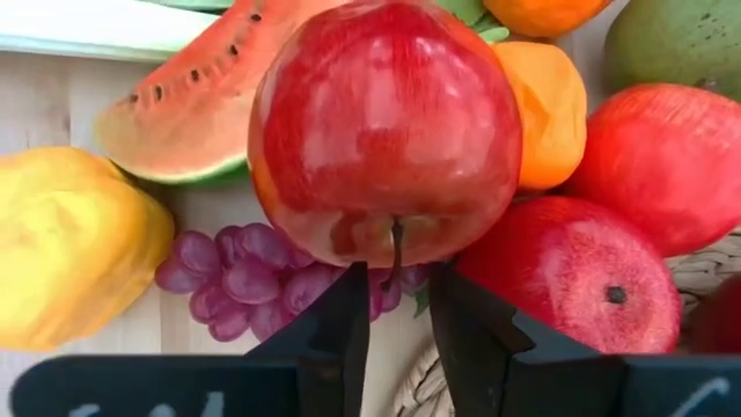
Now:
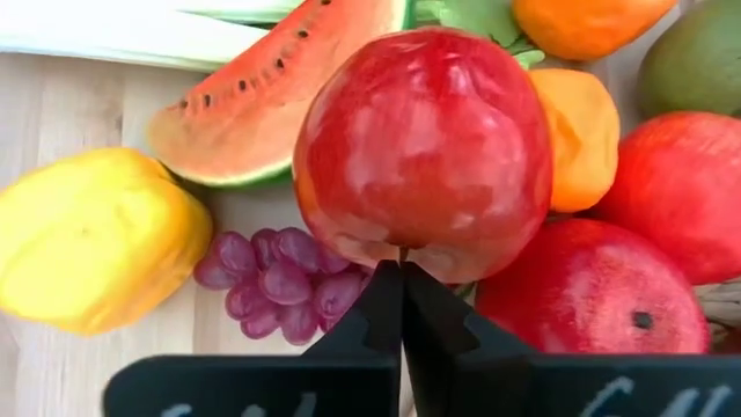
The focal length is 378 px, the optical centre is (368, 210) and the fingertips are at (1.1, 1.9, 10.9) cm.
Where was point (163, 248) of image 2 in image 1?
[115, 251]
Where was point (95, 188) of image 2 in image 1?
[32, 190]
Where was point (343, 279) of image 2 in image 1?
[313, 273]
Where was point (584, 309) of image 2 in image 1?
[557, 288]
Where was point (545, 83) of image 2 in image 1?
[510, 57]
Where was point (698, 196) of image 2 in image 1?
[666, 167]
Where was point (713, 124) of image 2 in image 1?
[677, 94]
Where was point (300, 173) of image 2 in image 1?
[255, 160]
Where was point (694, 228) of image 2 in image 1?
[663, 200]
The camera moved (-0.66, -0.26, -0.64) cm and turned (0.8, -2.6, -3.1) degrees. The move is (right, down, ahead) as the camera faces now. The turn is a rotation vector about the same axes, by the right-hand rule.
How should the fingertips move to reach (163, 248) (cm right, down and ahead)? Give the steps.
Same point in image 1: (115, 251)
Lens distortion: small
With the camera's turn undone = (115, 251) rotated by (-0.8, 2.6, 3.1) degrees = (137, 242)
Shift in x = 137 − 163 = -26 px
Pixels from centre = 137 − 368 = -231 px
Depth = (focal length × move right − pixels from centre × move ahead) / shift = (378 × (-0.66) − (-231) × (-0.64)) / (-26) = (-249.48 − 147.84) / (-26) = -397.32 / (-26) = 15.3 cm
Right of the camera = (x − centre x) × depth / focal length = (163 − 368) × 15.3 / 378 = -8.3 cm
Down from the camera = (y − centre y) × depth / focal length = (248 − 210) × 15.3 / 378 = 1.5 cm
Offset = (right, down, depth) − fingertips = (-8.3, 1.5, 15.3) − (1.1, 1.9, 10.9) = (-9.4, -0.4, 4.4) cm
Would the fingertips close on that exact spot? no
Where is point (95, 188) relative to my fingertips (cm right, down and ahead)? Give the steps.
Same point in image 1: (32, 190)
Lens distortion: small
With the camera's turn undone = (32, 190) rotated by (-0.8, 2.6, 3.1) degrees = (63, 179)
Shift in x = 63 − 95 = -32 px
Pixels from centre = 63 − 368 = -305 px
Depth = (focal length × move right − pixels from centre × move ahead) / shift = (378 × (-0.66) − (-305) × (-0.64)) / (-32) = (-249.48 − 195.2) / (-32) = -444.68 / (-32) = 13.9 cm
Right of the camera = (x − centre x) × depth / focal length = (95 − 368) × 13.9 / 378 = -10.0 cm
Down from the camera = (y − centre y) × depth / focal length = (188 − 210) × 13.9 / 378 = -0.8 cm
Offset = (right, down, depth) − fingertips = (-10.0, -0.8, 13.9) − (1.1, 1.9, 10.9) = (-11.1, -2.7, 3.0) cm
Would the fingertips close on that exact spot? no
